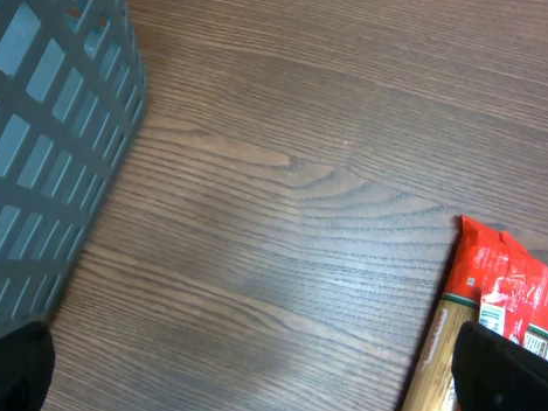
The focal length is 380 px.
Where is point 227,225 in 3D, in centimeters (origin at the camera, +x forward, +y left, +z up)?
(31.2, 3.9, -1.7)

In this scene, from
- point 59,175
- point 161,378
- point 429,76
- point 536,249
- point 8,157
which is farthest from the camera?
point 429,76

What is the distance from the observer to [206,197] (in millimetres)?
316

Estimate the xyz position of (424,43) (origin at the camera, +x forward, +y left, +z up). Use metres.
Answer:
(0.355, -0.136, 0.147)

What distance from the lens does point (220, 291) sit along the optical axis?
30.1 cm

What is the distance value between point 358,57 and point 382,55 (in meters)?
0.022

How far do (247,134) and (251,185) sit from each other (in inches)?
1.77

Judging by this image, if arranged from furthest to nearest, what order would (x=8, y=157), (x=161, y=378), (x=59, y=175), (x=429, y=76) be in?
1. (x=429, y=76)
2. (x=161, y=378)
3. (x=59, y=175)
4. (x=8, y=157)

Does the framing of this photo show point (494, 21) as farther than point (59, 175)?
Yes

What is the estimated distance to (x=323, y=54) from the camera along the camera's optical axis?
348mm

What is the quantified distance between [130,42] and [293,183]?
0.533ft

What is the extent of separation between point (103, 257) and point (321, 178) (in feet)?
0.632

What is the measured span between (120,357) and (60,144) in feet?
0.592

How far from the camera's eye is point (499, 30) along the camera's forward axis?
36.1 centimetres

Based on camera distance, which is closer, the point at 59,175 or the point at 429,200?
the point at 59,175

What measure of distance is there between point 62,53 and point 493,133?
0.335m

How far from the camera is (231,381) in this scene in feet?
0.947

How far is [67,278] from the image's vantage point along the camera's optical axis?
0.958 ft

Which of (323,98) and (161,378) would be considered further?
(323,98)

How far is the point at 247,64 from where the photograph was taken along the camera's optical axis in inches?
13.46

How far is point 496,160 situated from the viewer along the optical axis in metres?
0.335

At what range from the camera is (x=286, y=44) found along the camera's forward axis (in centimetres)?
34.8

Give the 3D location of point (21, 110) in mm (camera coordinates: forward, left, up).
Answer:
(152, 106, 40)
